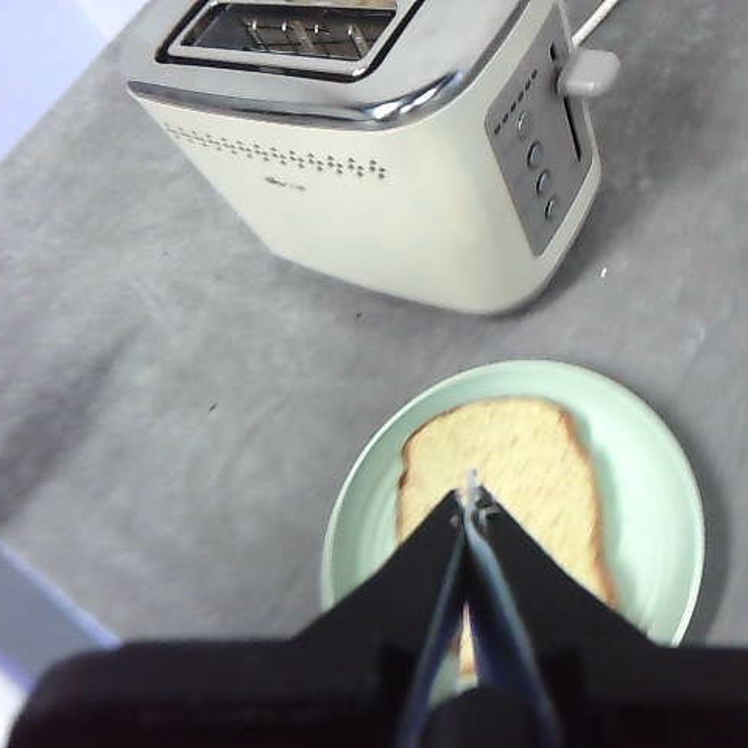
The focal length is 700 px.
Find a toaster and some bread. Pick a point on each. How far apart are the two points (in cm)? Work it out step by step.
Toaster: at (379, 172), depth ~ 34.7 cm
Bread: at (504, 468), depth ~ 38.6 cm
Difference in the image plane ~ 16.5 cm
Depth difference = 38.6 - 34.7 = 3.9 cm
Total distance = sqrt(difference in the image plane**2 + depth difference**2) = sqrt(16.5**2 + 3.9**2) = 17.0 cm
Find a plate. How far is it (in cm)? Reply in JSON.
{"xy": [659, 499], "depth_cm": 36.6}
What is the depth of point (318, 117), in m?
0.334
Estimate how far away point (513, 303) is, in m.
0.437
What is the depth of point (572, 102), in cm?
39.4
